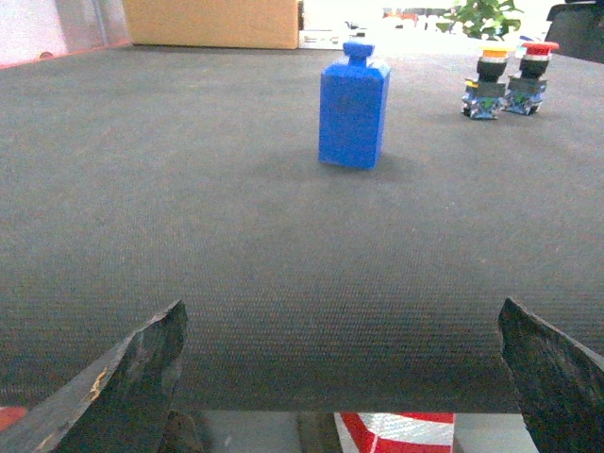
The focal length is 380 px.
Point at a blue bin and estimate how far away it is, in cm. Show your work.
Pixel: (355, 82)
Endpoints: (345, 165), (359, 42)
Span in the image = sqrt((359 - 345)^2 + (165 - 42)^2) = 124 px
Actual span ≈ 9.0 cm
Distance = focal length * actual span / span in the image = 380 * 9.0 / 124 = 27.6 cm
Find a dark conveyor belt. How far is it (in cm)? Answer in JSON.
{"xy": [162, 181], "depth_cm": 28.2}
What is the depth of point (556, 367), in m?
0.082
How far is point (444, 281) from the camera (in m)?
0.195
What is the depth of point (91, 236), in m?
0.218
